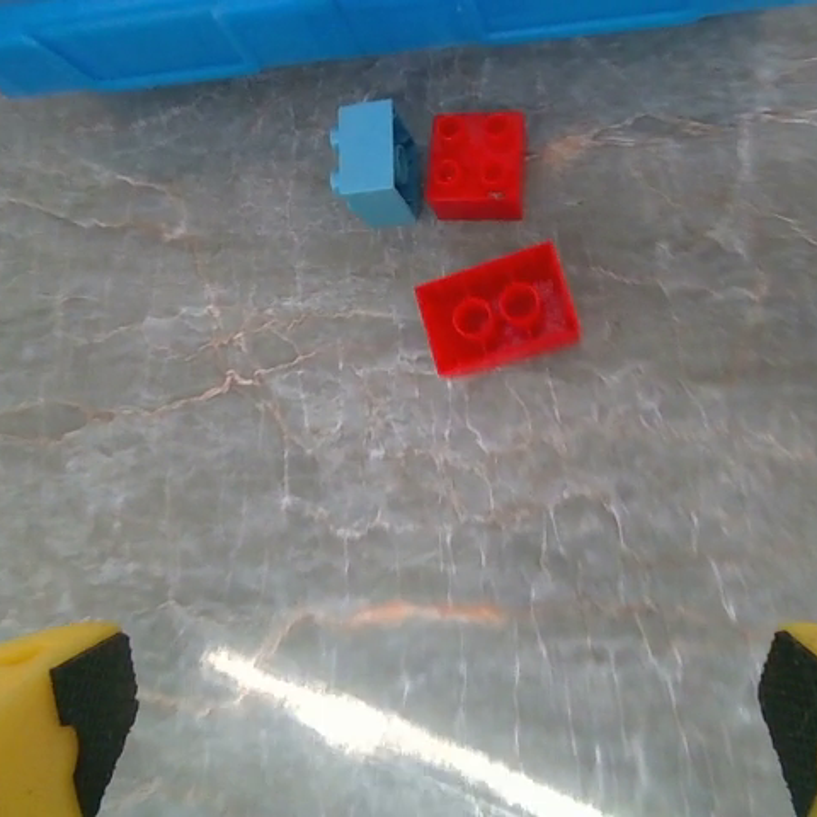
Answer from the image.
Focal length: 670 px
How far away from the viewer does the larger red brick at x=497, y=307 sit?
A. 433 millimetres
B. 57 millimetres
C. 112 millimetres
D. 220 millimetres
D
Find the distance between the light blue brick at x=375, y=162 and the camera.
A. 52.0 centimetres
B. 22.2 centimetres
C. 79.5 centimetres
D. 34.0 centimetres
B
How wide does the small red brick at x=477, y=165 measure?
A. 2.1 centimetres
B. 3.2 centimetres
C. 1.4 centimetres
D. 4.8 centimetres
B
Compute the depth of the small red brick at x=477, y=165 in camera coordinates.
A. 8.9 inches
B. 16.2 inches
A
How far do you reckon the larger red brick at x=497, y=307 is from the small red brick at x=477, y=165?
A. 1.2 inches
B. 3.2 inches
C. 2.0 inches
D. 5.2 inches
C
